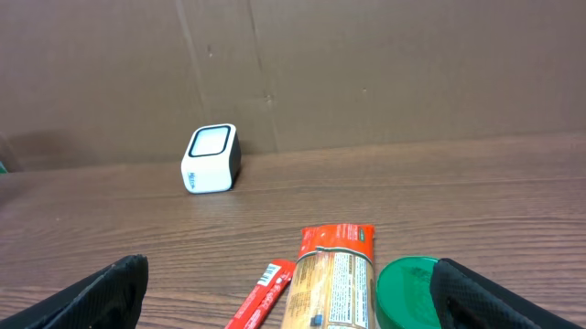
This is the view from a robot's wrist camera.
- quick q: the point at 349,225 under 0.1 m from the cam? Yes or no?
- no
- I'd like the distance from the camera to the point at 440,29. Measure in metres. Tell me briefly.
- I'd estimate 0.495 m.
- In terms of distance to the camera, which is greater: the point at 413,215 or the point at 218,164? Tell me briefly.
- The point at 218,164 is the more distant one.
